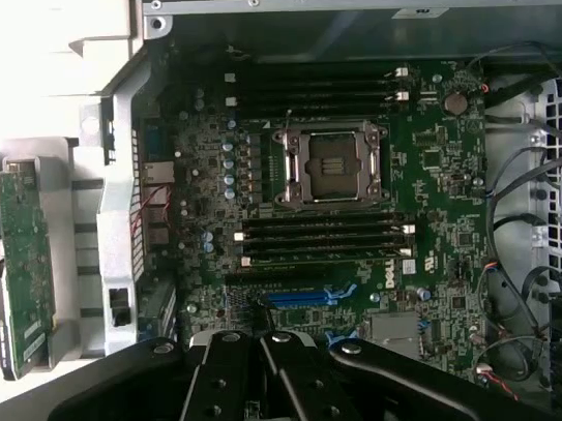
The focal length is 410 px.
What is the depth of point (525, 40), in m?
0.311
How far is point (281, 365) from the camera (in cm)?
9.3
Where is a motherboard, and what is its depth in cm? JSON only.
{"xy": [315, 203], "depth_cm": 35.9}
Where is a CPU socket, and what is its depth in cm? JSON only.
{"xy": [330, 158], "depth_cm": 36.0}
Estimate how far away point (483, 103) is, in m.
0.365
